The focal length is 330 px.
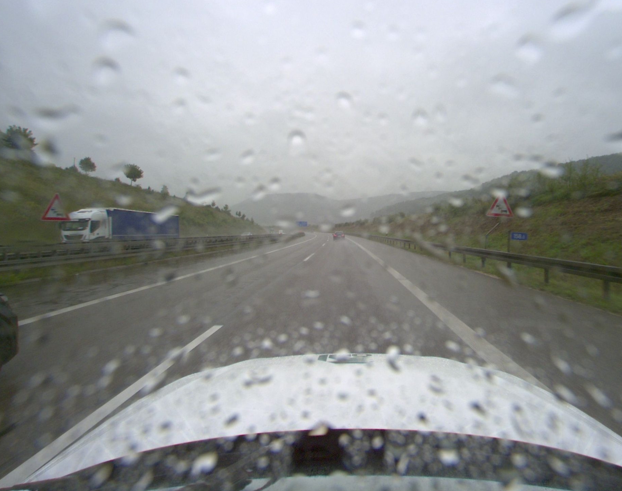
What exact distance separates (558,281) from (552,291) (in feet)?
11.5

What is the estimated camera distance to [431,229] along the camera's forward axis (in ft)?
128

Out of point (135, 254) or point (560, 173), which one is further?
point (560, 173)

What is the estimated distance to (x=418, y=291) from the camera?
7977 mm

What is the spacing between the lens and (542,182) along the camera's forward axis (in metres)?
21.7

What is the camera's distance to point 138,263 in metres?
17.7

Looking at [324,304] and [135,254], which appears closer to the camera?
[324,304]

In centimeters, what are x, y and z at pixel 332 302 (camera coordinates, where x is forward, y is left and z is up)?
(702, -48, -119)

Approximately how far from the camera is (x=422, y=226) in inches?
1840

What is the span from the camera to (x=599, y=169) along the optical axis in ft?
56.5

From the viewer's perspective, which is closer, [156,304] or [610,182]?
[156,304]

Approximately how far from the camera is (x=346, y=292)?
825 cm

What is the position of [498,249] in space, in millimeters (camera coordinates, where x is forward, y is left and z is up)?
(11008, -6589, -150)

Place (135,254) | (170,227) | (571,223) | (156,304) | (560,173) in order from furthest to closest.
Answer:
1. (170,227)
2. (560,173)
3. (135,254)
4. (571,223)
5. (156,304)

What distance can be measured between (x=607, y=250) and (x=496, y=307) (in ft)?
27.6

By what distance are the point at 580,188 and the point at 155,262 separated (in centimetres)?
2425

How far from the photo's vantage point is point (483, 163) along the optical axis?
12225 millimetres

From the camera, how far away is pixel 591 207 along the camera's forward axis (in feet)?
49.6

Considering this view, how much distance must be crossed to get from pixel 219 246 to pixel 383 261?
689 inches

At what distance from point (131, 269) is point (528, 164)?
18212 millimetres

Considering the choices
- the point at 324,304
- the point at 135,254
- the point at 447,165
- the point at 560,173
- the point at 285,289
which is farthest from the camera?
the point at 560,173

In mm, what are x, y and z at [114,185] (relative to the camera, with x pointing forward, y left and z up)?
(13907, 7833, 2393)

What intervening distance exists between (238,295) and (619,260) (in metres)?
11.8
